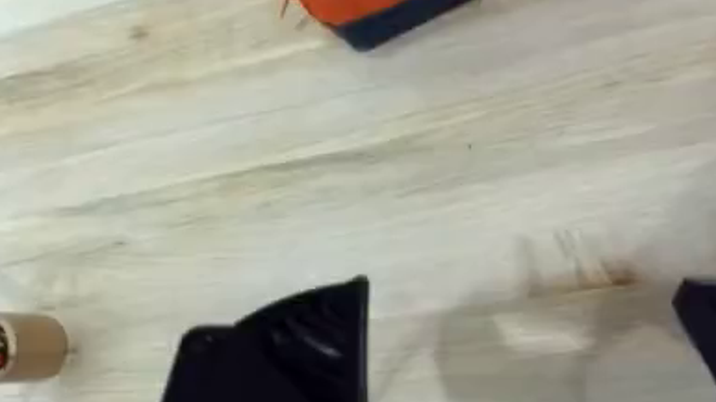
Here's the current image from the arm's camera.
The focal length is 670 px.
### How much distance separates the camera from the surface at (279,145)? No need to be exact.
56 cm, roughly.

### Can you estimate how far the surface at (522,115) is from the surface at (503,373)? No need to be exact.
Around 19 cm.

### Tell me the distance from the viewpoint to the surface at (208,273). No need to be exact.
Depth: 56 cm.

### Now determine: the surface at (631,369) or the surface at (255,112), which is farther from the camera?
My answer is the surface at (255,112).

### Let me check the distance from the surface at (255,112) to the surface at (208,273). No need to be exact.
It comes to 14 cm.

### So how far is the surface at (631,369) from the surface at (555,62)? No need to be exact.
23 cm

